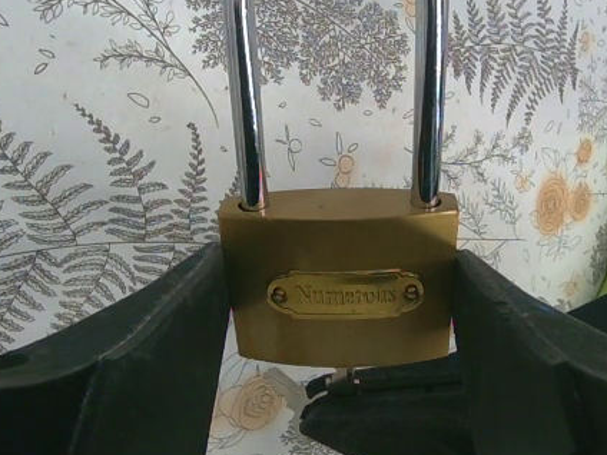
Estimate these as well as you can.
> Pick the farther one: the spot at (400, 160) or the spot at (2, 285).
The spot at (400, 160).
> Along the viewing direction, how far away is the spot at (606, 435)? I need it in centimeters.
Roughly 6.1 centimeters.
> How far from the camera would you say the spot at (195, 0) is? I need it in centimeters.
Roughly 21.5 centimeters.
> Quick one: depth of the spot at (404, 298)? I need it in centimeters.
Roughly 13.6 centimeters.
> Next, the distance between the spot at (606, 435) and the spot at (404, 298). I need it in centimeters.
Roughly 7.6 centimeters.
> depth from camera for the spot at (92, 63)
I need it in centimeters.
Roughly 19.8 centimeters.
